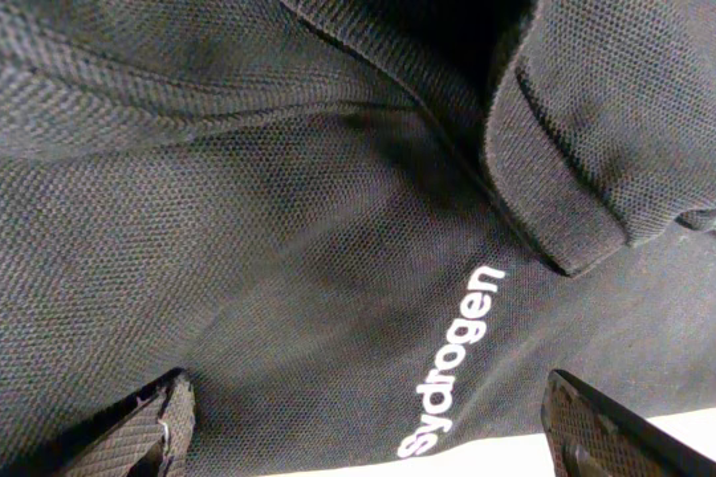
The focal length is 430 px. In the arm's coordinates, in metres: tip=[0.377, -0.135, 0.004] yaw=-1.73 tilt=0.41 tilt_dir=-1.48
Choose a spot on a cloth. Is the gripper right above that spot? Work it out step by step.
Cloth: at (277, 239)
Where the gripper would land: (341, 350)
Offset right in the picture: about -0.014 m
Offset up in the picture: about 0.033 m
Picture right, in the arm's axes = (cos(yaw), sin(yaw)) = (cos(-1.73), sin(-1.73)) = (-0.159, -0.987)
Picture up, in the arm's axes = (-sin(yaw), cos(yaw)) = (0.987, -0.159)
Move = offset right * picture right + offset up * picture up = -0.014 * (-0.159, -0.987) + 0.033 * (0.987, -0.159) = (0.035, 0.009) m
Goal = tip + move = (0.377, -0.135) + (0.035, 0.009) = (0.412, -0.126) m
Length of the move = sqrt(0.035^2 + 0.009^2) = 0.036 m
Lined up (within 0.02 m)? 0.036 >= 0.02, so no
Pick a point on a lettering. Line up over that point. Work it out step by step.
Lettering: at (456, 358)
Where the gripper would land: (341, 350)
Offset right in the picture: about 0.033 m
Offset up in the picture: about -0.008 m
Picture right, in the arm's axes = (cos(yaw), sin(yaw)) = (cos(-1.73), sin(-1.73)) = (-0.159, -0.987)
Picture up, in the arm's axes = (-sin(yaw), cos(yaw)) = (0.987, -0.159)
Move = offset right * picture right + offset up * picture up = 0.033 * (-0.159, -0.987) + (-0.008) * (0.987, -0.159) = (-0.013, -0.031) m
Goal = tip + move = (0.377, -0.135) + (-0.013, -0.031) = (0.364, -0.166) m
Length of the move = sqrt((-0.013)^2 + (-0.031)^2) = 0.034 m
Already lined up (within 0.02 m)? 0.034 >= 0.02, so no
